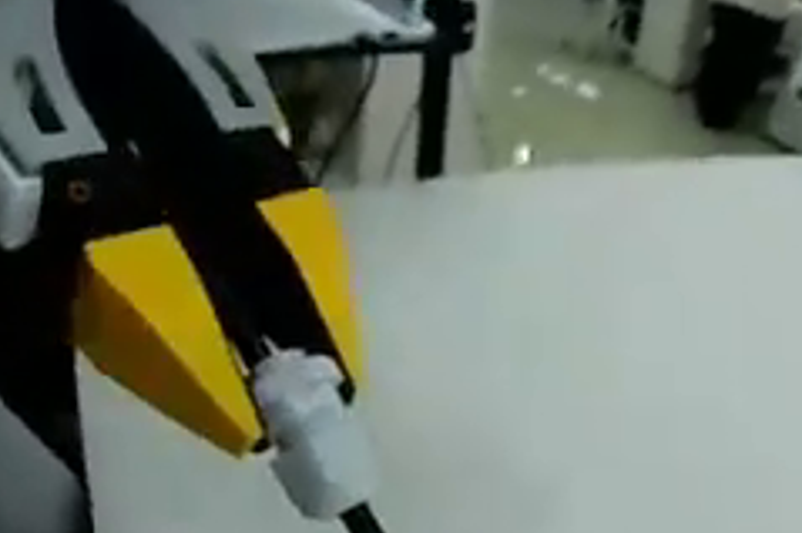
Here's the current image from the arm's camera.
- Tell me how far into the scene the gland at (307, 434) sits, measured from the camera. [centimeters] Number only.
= 12.4
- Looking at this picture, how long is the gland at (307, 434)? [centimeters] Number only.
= 3.2
